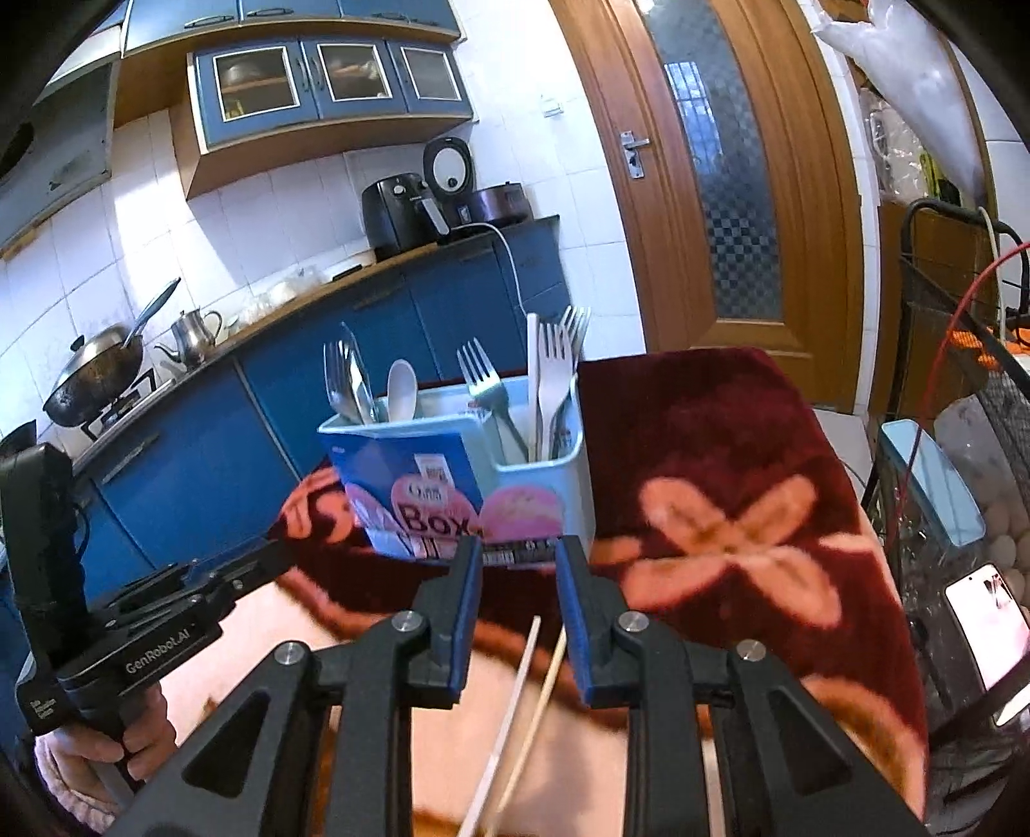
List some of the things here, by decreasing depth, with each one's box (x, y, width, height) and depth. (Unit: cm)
black rice cooker: [424, 137, 108, 90], 126.4 cm
black air fryer: [362, 173, 88, 88], 103.5 cm
silver kettle: [155, 310, 68, 60], 78.6 cm
silver fork: [323, 341, 41, 84], 29.8 cm
silver fork: [457, 339, 72, 123], 27.7 cm
silver fork: [539, 324, 36, 134], 25.0 cm
light blue storage box: [319, 376, 276, 191], 22.8 cm

